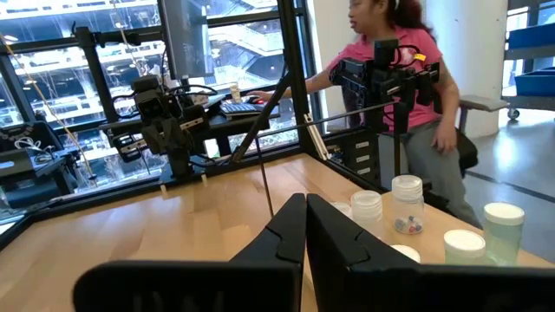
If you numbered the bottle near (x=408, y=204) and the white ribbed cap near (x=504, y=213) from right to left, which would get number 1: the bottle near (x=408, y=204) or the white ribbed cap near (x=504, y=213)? The white ribbed cap
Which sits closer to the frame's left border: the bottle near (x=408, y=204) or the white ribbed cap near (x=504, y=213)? The bottle
